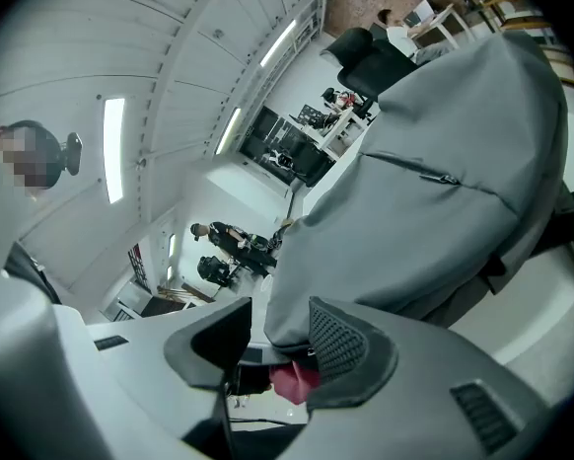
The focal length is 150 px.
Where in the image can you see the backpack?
[442, 191]

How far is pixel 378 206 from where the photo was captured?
155 millimetres

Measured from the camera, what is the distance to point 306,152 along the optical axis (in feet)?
8.49

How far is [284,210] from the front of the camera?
4.22 m

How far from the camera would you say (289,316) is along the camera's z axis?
161 millimetres

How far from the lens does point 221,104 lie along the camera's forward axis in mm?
2534

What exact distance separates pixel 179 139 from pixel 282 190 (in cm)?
348.5

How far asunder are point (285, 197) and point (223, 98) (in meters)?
3.26

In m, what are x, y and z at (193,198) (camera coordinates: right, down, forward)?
(-2.448, -0.809, 3.476)

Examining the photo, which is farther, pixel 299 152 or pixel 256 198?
pixel 256 198

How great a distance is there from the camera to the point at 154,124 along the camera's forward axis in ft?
4.20

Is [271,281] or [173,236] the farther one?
[173,236]

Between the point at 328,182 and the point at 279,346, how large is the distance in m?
0.64

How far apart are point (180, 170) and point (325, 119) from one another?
3269mm

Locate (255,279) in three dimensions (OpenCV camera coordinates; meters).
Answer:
(-0.727, 1.182, 3.395)

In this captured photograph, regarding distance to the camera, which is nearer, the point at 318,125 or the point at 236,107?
the point at 318,125

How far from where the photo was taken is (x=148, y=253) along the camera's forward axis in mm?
3110

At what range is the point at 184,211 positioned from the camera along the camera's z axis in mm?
3768
